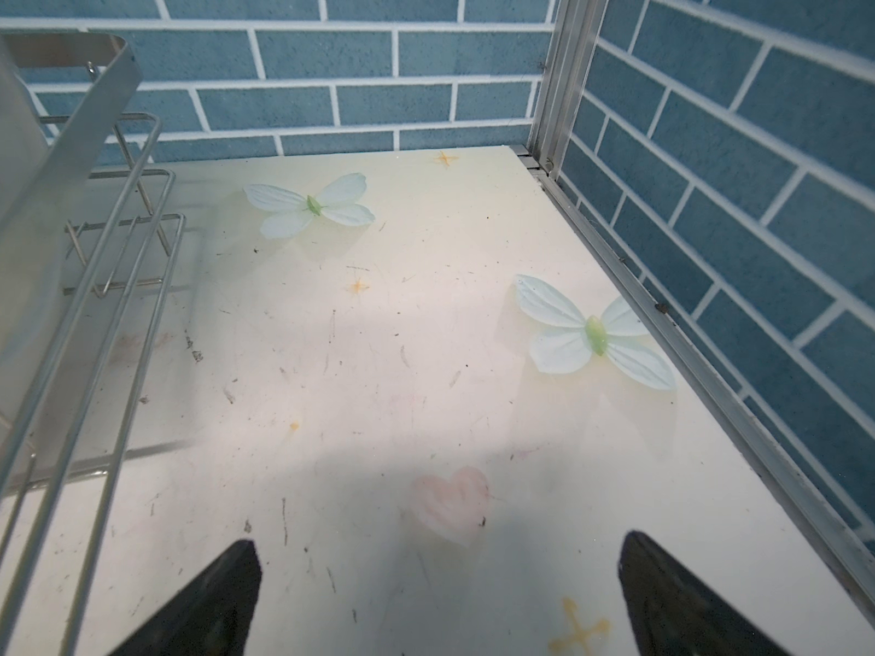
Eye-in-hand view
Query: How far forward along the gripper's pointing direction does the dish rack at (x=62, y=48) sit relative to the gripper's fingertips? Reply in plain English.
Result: Depth-wise, along the approach, the dish rack at (x=62, y=48) lies in front of the fingers by 17.6 centimeters.
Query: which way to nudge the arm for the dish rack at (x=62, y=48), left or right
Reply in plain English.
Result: For alignment with the dish rack at (x=62, y=48), the direction of travel is left.
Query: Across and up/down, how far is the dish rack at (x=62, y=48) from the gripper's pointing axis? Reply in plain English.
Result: The sideways and vertical offset from the gripper's axis to the dish rack at (x=62, y=48) is 19.0 centimeters to the left and 12.9 centimeters up.
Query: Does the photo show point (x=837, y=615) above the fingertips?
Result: No.
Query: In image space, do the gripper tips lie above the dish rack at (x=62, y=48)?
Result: No.
